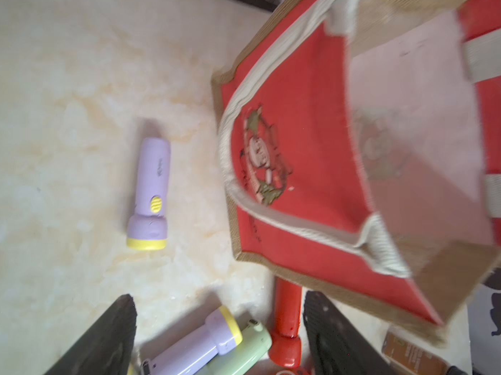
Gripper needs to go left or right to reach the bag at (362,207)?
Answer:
right
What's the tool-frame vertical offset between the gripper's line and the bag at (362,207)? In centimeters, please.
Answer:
up by 1.0 centimetres
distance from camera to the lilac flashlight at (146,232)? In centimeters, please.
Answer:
27.7 centimetres
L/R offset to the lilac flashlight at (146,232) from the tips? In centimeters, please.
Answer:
left by 8.2 centimetres
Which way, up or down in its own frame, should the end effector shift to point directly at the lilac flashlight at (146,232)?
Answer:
down
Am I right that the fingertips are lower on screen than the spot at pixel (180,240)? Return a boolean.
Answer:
true
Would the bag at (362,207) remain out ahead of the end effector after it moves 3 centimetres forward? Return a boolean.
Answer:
true
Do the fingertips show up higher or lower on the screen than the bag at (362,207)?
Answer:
lower
